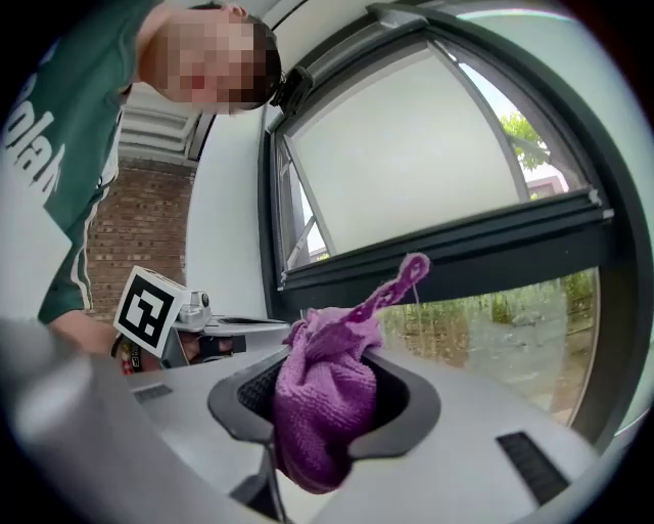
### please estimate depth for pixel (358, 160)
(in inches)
20.9 inches

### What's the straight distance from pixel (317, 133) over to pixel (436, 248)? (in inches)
28.8 inches

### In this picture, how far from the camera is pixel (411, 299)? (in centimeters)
25.9 centimeters

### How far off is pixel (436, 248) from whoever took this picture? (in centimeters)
22.5 centimeters

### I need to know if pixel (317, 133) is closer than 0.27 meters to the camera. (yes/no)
no

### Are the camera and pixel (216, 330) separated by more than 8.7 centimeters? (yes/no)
yes

